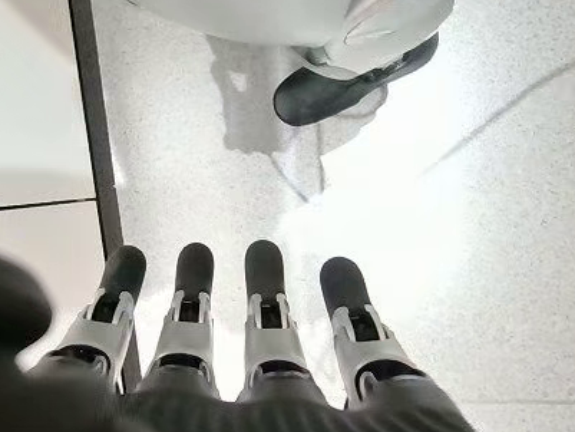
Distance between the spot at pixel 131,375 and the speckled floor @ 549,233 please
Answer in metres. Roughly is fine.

Close to 0.55 m.

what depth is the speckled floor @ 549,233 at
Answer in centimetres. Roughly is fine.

That's 56 cm.

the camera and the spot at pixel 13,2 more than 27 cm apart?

yes

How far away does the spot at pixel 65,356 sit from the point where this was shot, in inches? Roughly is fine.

About 3 in.

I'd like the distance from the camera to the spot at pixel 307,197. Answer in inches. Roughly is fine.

23 in.

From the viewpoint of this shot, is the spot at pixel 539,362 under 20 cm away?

no

